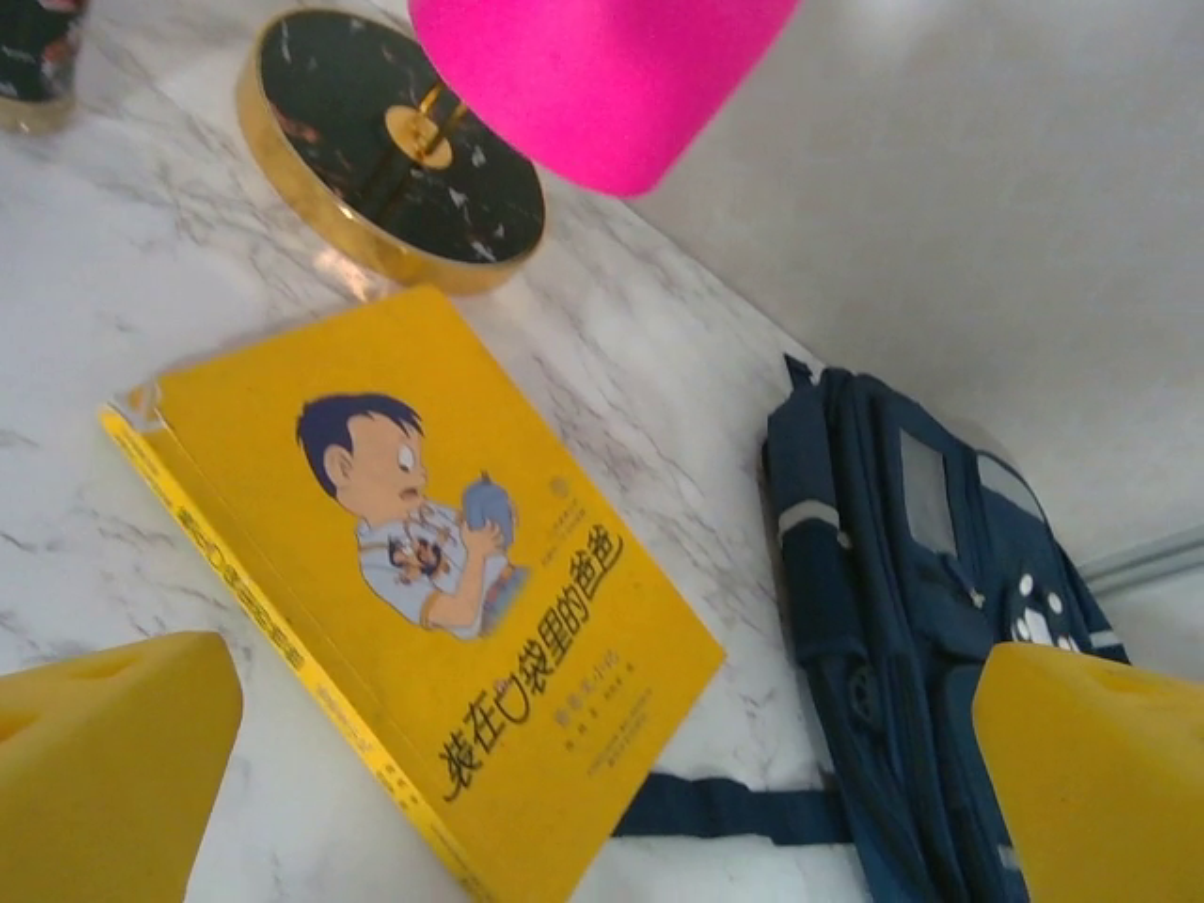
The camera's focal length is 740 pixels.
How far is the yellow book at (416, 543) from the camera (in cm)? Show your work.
Actual size: about 20.8 cm
Edges: (260, 343), (624, 808)
Size in the image = sqrt((624 - 260)^2 + (808 - 343)^2) = 591 px
Depth = focal length * actual size / size in the image = 740 * 20.8 / 591 = 26.0 cm
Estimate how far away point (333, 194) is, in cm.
30.0
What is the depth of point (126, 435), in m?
0.214
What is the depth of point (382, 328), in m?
0.290
